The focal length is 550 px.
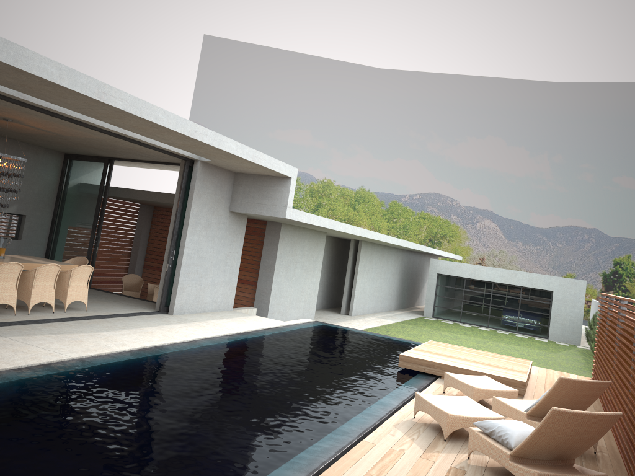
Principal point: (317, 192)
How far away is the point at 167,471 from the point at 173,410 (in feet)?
4.65

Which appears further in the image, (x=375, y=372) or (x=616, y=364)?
(x=375, y=372)

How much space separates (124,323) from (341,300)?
15601 mm

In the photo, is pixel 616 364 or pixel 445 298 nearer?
pixel 616 364

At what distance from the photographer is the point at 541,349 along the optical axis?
1989 centimetres

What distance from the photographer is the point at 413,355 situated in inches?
366

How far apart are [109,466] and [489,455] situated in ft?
10.7

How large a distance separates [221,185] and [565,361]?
1278 centimetres

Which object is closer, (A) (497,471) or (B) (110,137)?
(A) (497,471)

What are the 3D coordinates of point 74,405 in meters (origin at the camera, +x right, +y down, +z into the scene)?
(-2.31, 2.03, 5.21)

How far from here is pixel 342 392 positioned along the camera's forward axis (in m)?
7.16

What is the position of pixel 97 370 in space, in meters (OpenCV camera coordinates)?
(-2.61, 2.12, 6.50)

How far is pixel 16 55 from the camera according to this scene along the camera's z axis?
599cm

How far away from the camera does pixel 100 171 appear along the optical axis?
1372cm

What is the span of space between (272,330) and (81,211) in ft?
19.9

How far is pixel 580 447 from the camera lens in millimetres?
4733

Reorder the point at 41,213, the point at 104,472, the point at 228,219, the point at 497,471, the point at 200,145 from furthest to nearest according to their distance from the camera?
the point at 41,213 → the point at 228,219 → the point at 200,145 → the point at 497,471 → the point at 104,472

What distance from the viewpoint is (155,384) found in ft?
20.6

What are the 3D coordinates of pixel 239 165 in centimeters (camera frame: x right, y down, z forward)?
(-164, -55, 1157)

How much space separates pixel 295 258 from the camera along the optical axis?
16.3 meters

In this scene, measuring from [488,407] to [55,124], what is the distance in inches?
329

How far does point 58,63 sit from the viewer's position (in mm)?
6492

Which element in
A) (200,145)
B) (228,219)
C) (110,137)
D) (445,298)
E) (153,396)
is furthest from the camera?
(445,298)
